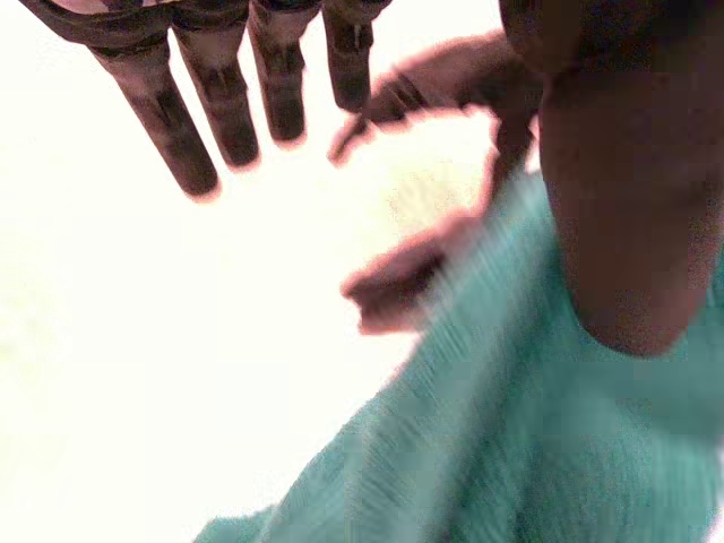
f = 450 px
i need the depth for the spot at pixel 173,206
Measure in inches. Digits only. 28
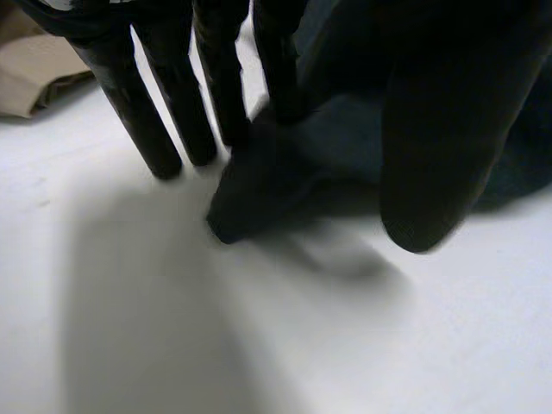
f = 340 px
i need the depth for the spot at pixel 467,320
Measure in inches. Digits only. 5
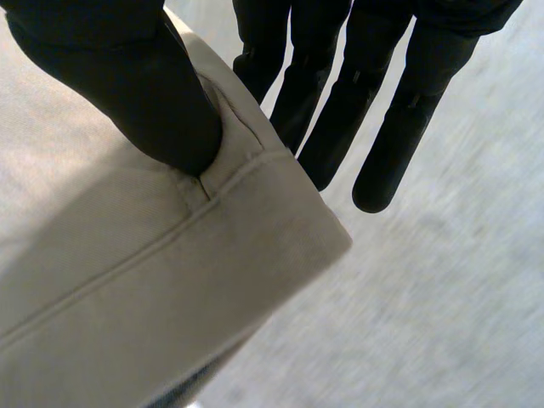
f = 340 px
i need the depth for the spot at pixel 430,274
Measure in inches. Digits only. 24
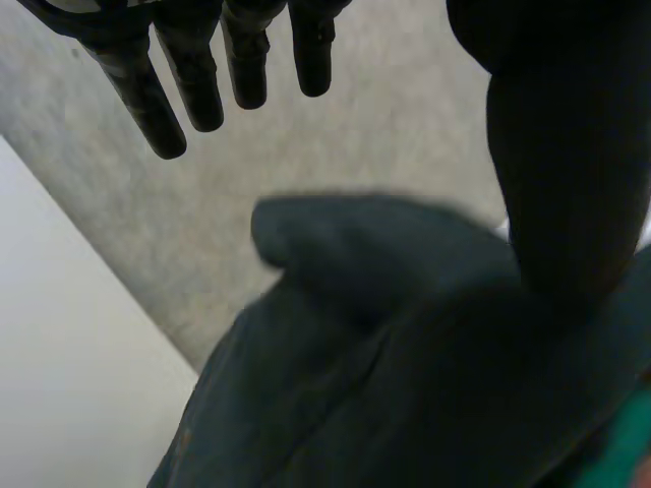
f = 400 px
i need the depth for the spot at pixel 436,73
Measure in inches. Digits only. 20
